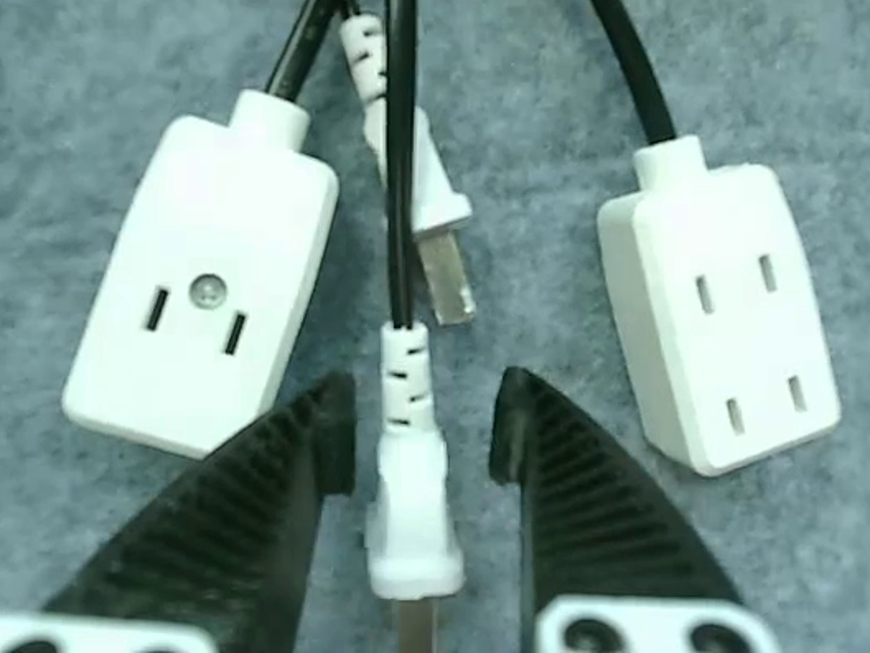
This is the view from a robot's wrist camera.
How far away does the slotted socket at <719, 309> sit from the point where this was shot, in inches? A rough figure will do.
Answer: Close to 5 inches.
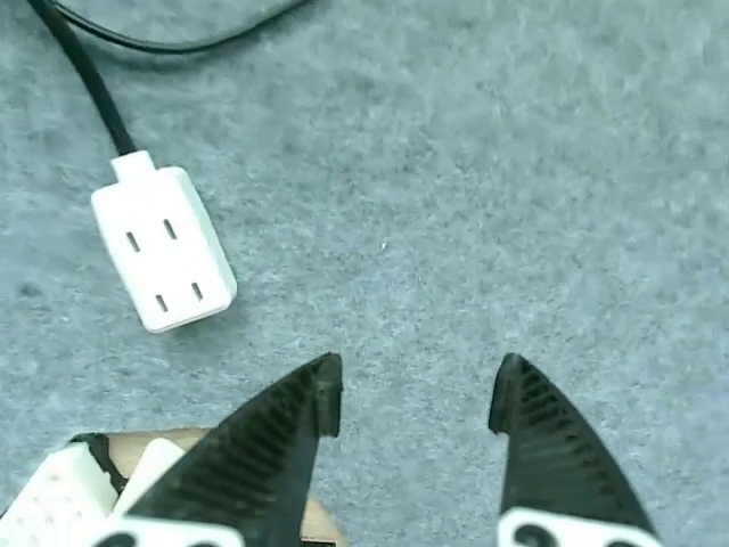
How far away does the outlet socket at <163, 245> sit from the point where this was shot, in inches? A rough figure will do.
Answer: Close to 6 inches.
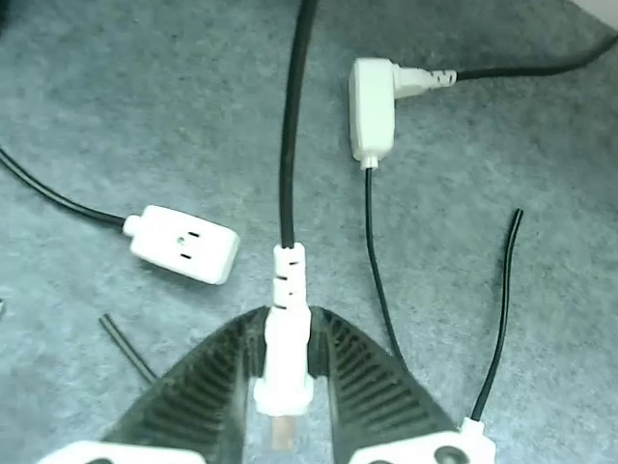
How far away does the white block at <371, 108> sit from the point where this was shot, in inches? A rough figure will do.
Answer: Close to 9 inches.
